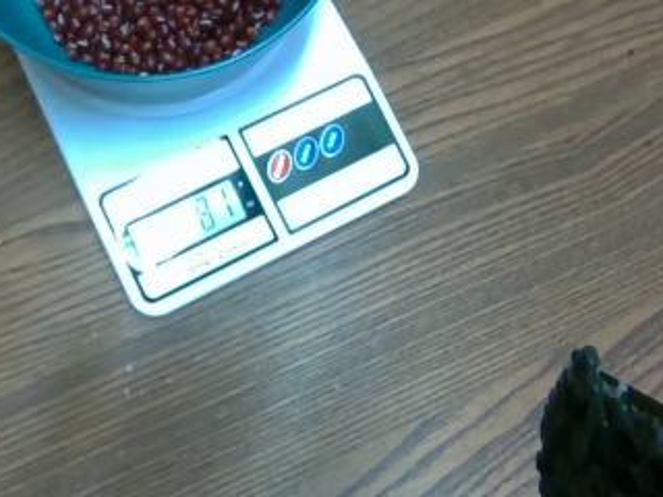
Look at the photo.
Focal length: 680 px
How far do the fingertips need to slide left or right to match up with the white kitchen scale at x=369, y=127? Right: 0.064 meters
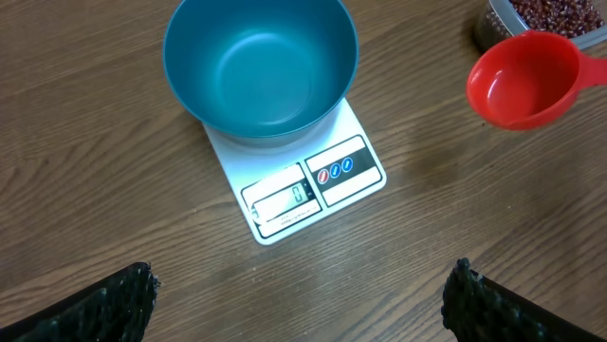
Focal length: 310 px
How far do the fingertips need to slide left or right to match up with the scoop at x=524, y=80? Right: 0.158 meters
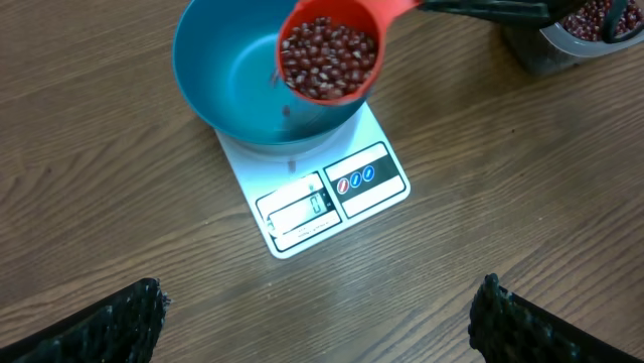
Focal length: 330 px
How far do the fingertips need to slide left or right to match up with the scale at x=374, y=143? Right: 0.052 meters
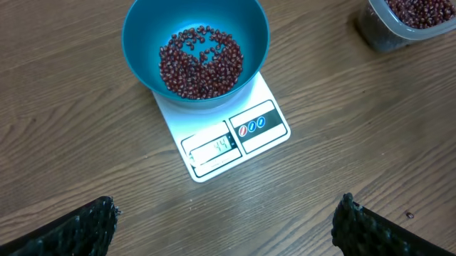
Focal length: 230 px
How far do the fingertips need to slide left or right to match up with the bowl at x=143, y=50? Left: 0.108 meters
